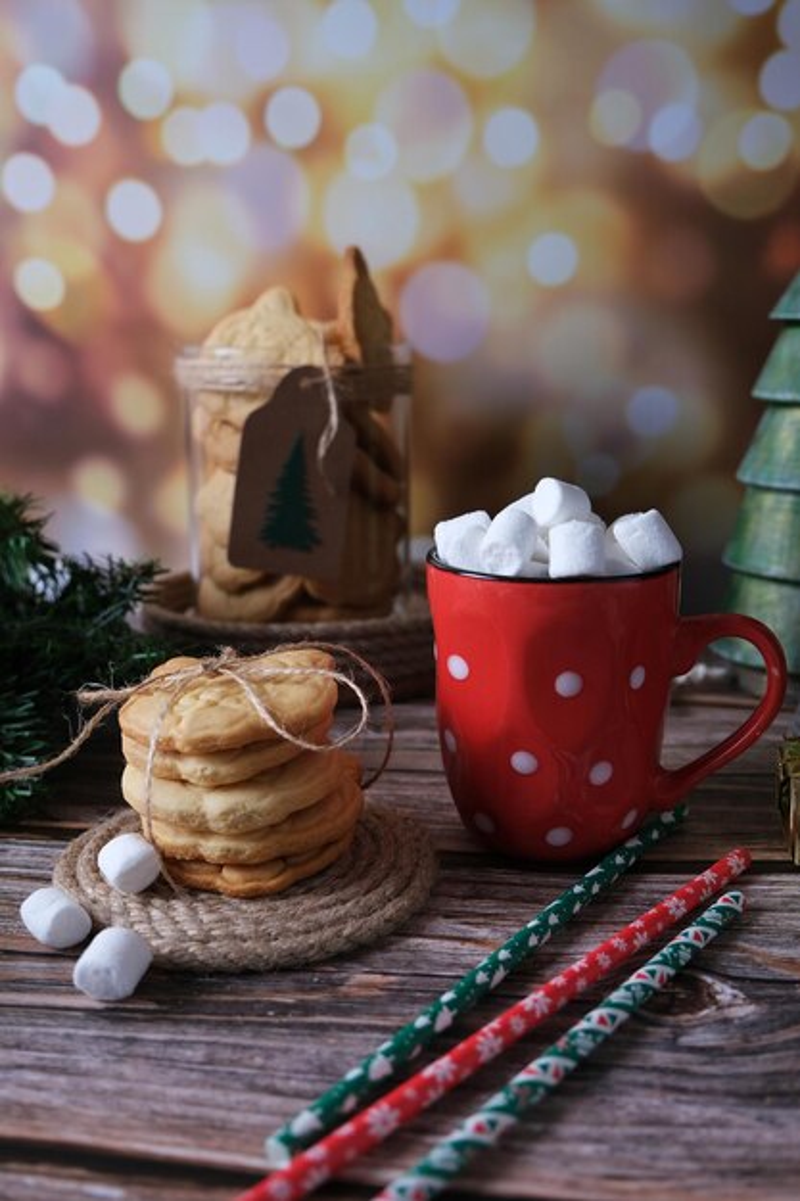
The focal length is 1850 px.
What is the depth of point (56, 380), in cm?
90.4
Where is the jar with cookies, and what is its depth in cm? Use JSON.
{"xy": [300, 459], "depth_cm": 75.5}
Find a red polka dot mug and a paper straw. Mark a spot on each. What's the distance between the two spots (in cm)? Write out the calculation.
Red polka dot mug: at (570, 703), depth ≈ 58.4 cm
Paper straw: at (461, 998), depth ≈ 51.0 cm
Offset across the image ≈ 8.6 cm
Depth offset = 58.4 − 51.0 = 7.4 cm
Total distance = √(offset across the image² + depth offset²) = √(8.6² + 7.4²) = 11.3 cm
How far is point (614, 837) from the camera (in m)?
0.605
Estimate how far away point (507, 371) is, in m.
0.873
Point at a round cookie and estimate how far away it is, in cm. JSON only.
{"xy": [242, 795], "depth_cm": 55.6}
